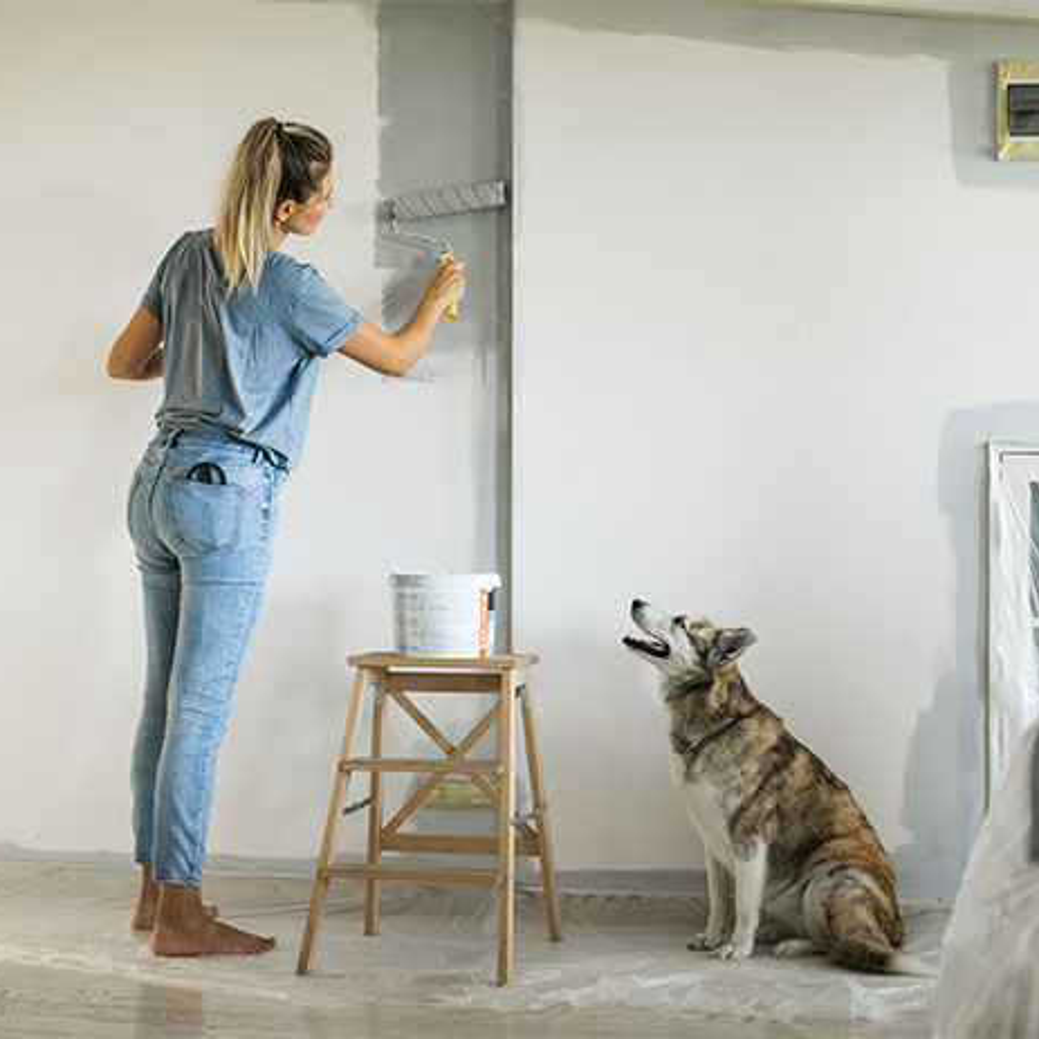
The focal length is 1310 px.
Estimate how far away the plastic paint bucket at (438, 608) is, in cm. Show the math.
Endpoints: (391, 614), (497, 614)
Physical size ~ 20.5 cm
Size in pixels = 497 - 391 = 106 px
Distance = focal length * physical size / size in pixels = 1310 * 20.5 / 106 = 253.3 cm
